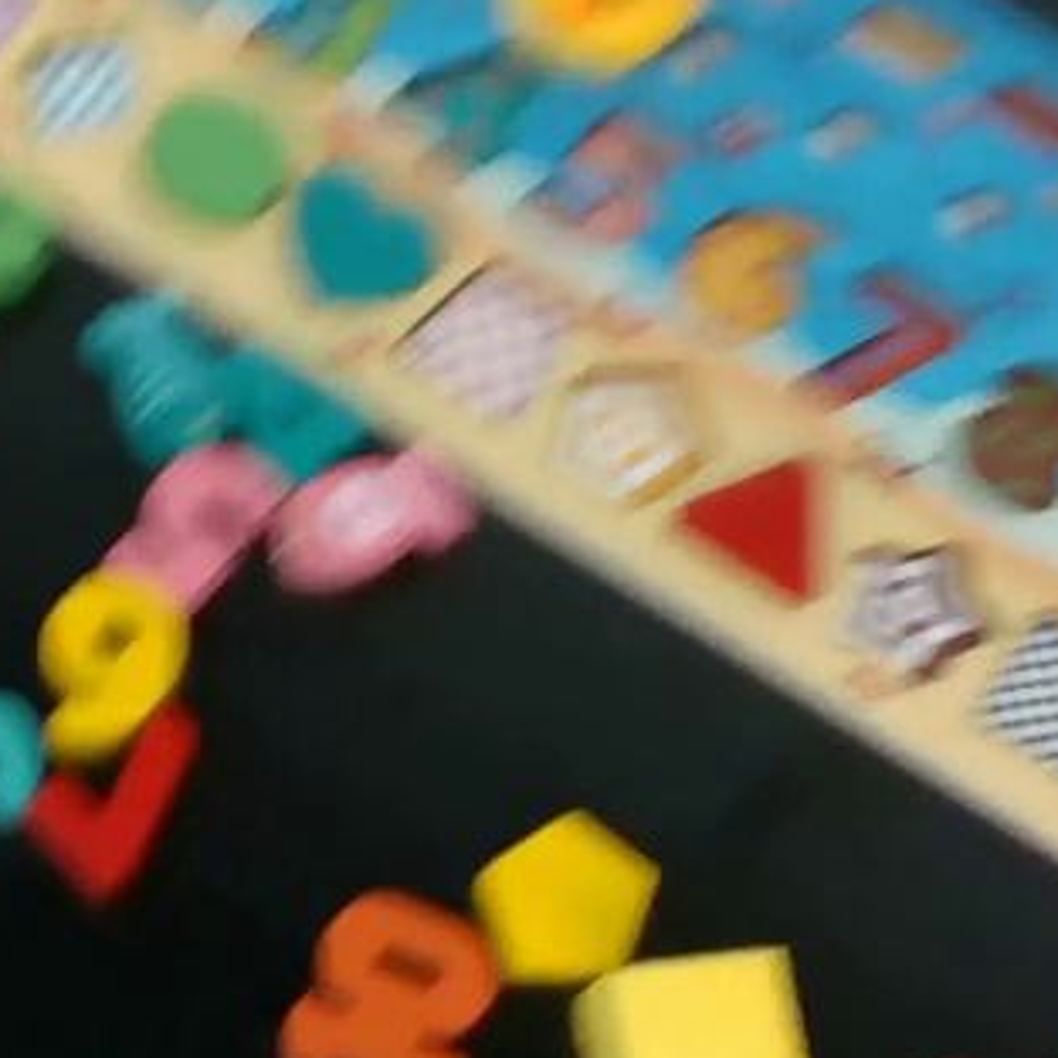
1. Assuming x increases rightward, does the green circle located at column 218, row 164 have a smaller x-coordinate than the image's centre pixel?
yes
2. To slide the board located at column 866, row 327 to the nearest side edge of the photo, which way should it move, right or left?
right
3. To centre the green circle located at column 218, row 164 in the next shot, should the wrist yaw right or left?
left
